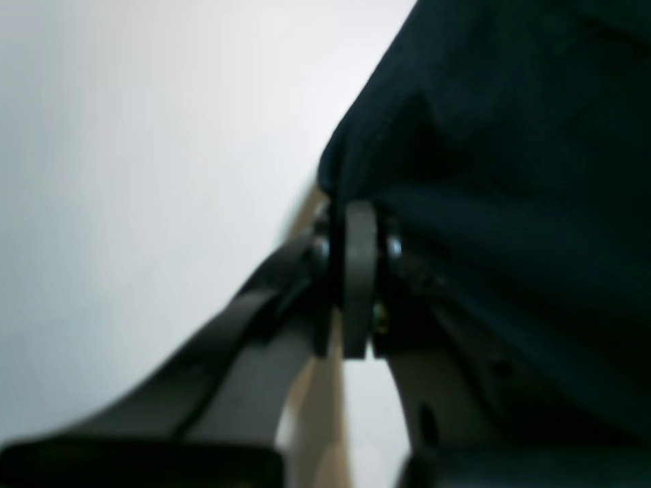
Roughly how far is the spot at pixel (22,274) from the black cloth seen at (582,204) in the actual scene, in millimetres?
about 235mm
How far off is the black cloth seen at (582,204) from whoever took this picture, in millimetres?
about 158mm
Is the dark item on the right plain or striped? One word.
Plain
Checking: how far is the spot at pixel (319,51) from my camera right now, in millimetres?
about 159mm
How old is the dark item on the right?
I can't tell its age from a photo.
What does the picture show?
A black gripper is at a piece of dark cloth above a pale, whitish surface.
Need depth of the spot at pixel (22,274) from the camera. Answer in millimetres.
about 150mm
